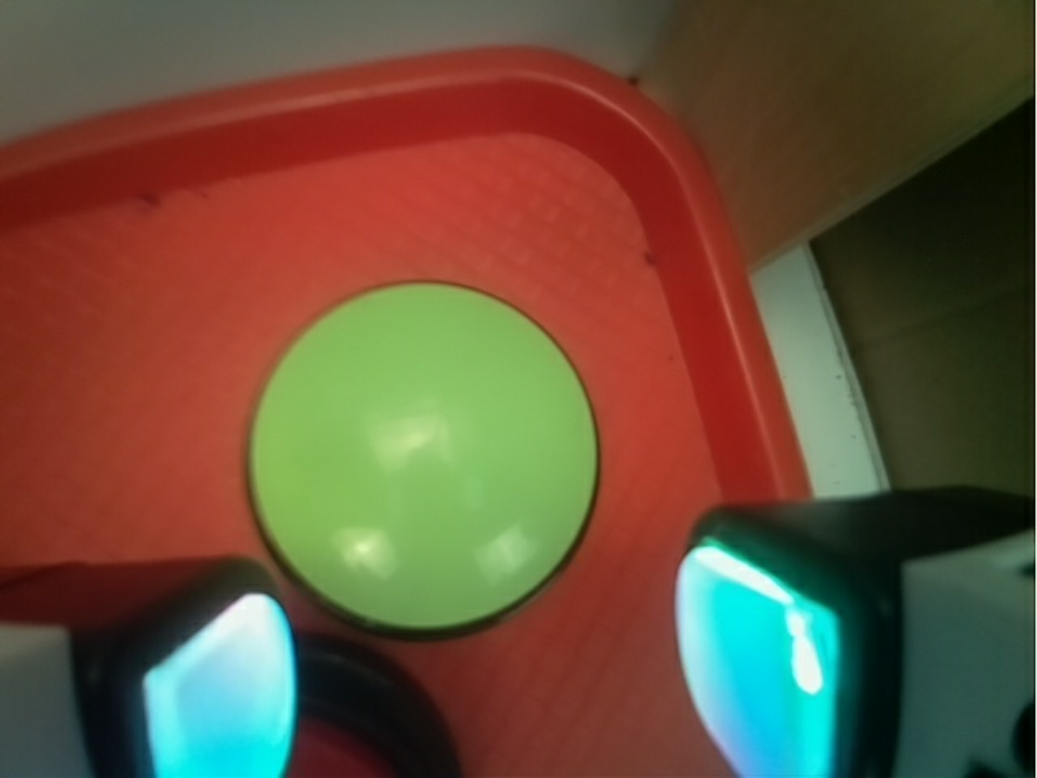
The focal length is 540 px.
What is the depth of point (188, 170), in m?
0.146
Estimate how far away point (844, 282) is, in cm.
16.7
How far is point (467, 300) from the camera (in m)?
0.116
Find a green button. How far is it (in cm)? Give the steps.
Pixel: (423, 454)
Edge pixels: (250, 457), (597, 457)
Apparent span = 597 - 250 = 347 px
Real span ~ 7.1 cm
Depth = focal length * real span / apparent span = 540 * 7.1 / 347 = 11.0 cm
